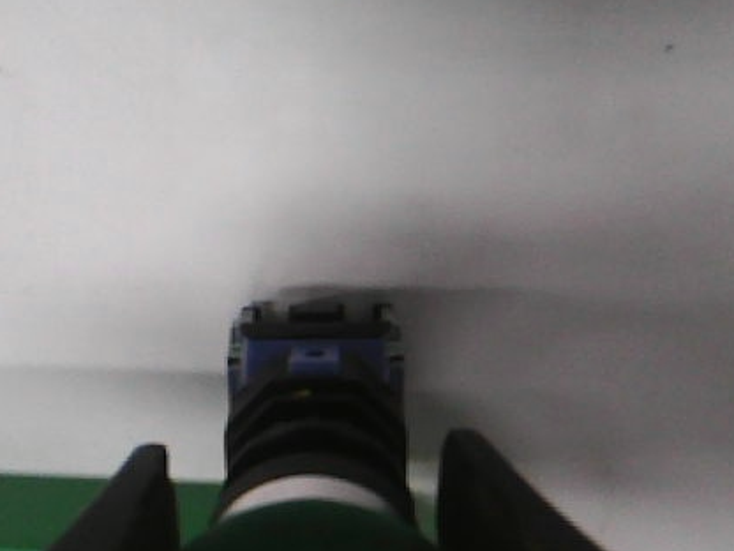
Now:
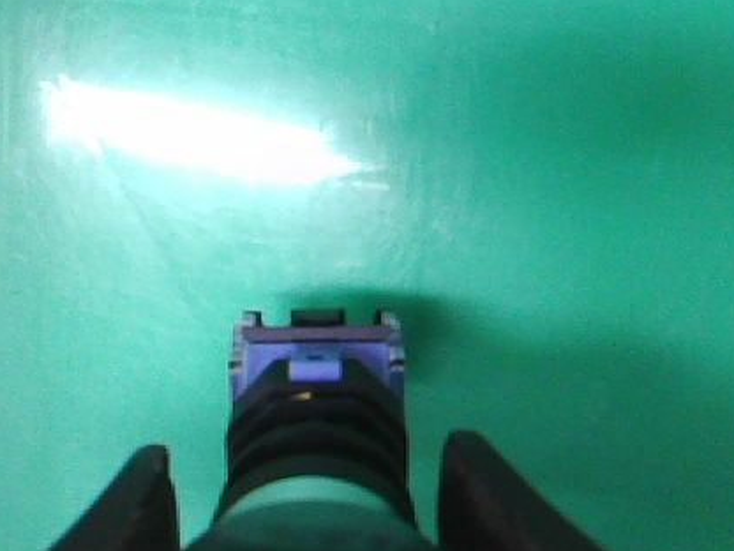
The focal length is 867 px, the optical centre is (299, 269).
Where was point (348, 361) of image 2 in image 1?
moved
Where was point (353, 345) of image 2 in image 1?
moved
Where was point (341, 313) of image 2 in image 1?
moved
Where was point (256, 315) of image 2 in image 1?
moved
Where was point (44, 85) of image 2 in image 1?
out of view
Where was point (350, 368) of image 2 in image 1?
moved
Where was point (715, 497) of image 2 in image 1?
out of view
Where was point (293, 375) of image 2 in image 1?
moved
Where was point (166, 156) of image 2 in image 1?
out of view
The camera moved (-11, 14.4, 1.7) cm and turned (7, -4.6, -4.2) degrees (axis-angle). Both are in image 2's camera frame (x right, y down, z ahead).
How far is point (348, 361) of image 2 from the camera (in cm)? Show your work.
Match in image 1: it moved, so can't triangulate
Depth ≈ 14.6 cm
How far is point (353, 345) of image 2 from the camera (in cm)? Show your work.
Match in image 1: it moved, so can't triangulate
Depth ≈ 15.1 cm
